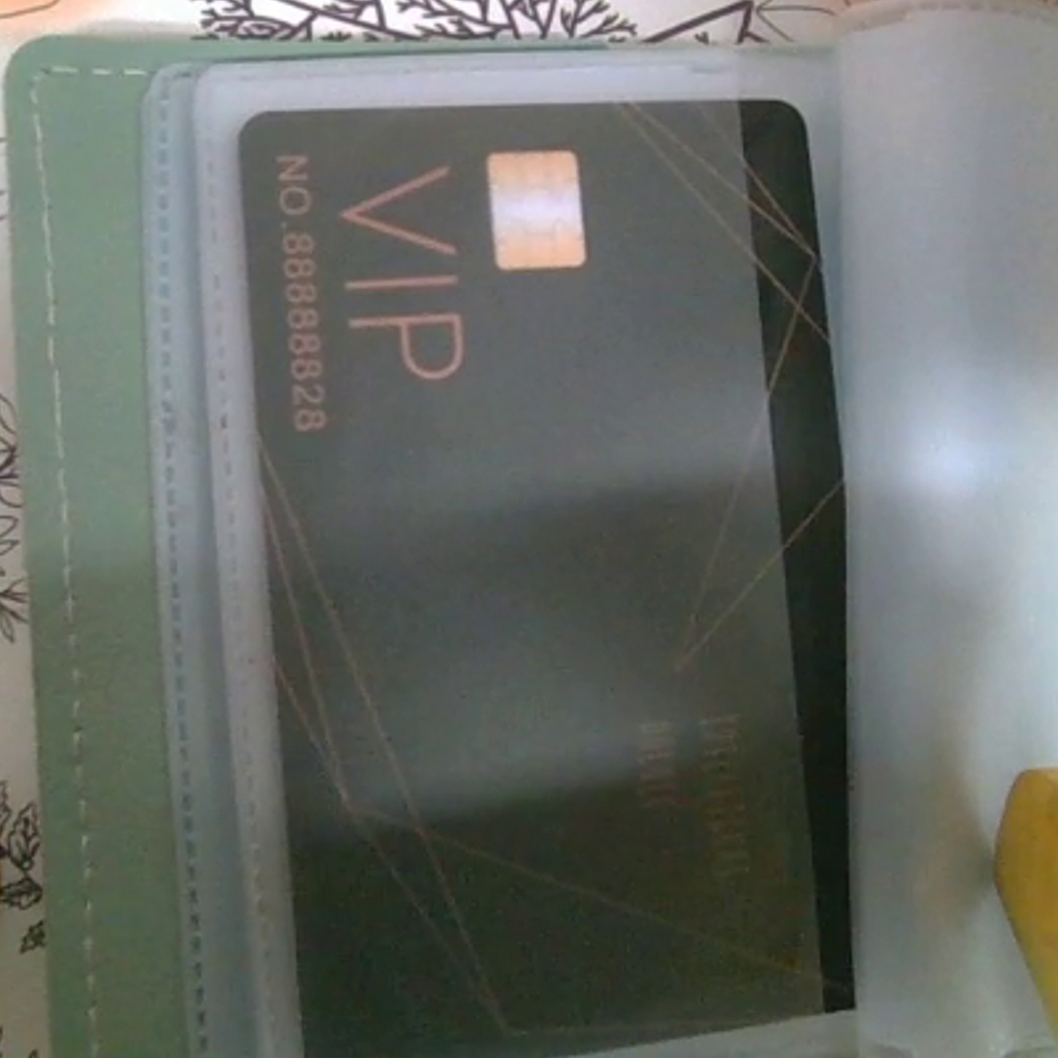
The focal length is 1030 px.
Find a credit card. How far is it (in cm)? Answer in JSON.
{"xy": [551, 458], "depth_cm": 9.3}
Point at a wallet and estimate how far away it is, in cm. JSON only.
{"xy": [604, 482], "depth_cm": 9.3}
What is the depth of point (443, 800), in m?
0.091
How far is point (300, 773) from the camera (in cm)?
9.1
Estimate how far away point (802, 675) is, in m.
0.095
